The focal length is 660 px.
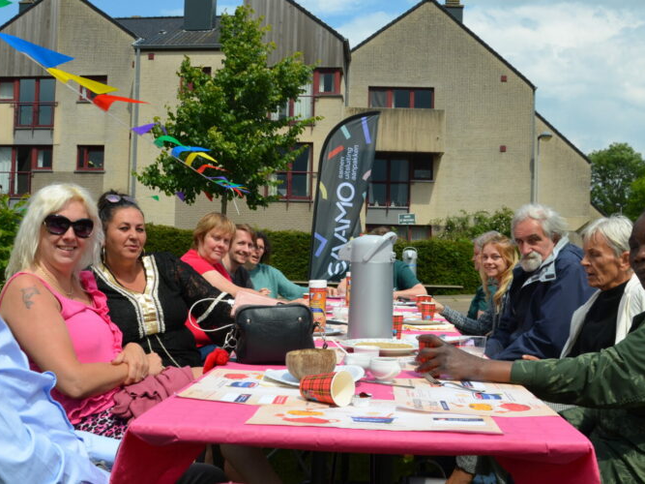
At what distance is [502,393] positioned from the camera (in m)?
2.18

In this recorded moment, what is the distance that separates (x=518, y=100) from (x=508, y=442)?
25153 millimetres

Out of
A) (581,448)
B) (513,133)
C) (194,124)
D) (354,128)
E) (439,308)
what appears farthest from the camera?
(513,133)

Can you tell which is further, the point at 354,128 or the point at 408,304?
the point at 354,128

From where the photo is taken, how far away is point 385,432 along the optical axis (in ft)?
5.47

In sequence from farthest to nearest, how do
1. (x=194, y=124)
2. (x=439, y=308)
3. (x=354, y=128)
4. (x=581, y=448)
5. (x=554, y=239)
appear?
(x=194, y=124), (x=354, y=128), (x=439, y=308), (x=554, y=239), (x=581, y=448)

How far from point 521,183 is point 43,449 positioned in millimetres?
24960

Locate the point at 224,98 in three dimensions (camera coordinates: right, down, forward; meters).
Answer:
(-2.49, -3.67, 16.71)

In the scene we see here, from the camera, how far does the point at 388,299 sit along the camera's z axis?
3.19 m

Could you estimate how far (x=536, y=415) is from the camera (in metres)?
1.88

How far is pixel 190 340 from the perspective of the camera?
3732 millimetres

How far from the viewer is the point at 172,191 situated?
17.7m

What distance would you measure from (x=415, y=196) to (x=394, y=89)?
4167 millimetres

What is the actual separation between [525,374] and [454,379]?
290 millimetres

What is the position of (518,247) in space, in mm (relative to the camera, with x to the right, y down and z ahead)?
(1269, 34, 4249)

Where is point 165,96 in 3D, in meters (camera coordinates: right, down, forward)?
(-5.89, -5.47, 24.61)

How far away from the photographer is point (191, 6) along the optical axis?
26.7 meters

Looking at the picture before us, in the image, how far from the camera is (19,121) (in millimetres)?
26309

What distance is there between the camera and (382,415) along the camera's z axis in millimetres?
1844

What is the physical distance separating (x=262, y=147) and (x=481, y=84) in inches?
458

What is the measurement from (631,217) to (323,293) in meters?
51.7

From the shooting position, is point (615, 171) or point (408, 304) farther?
point (615, 171)

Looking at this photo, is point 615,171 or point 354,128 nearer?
point 354,128
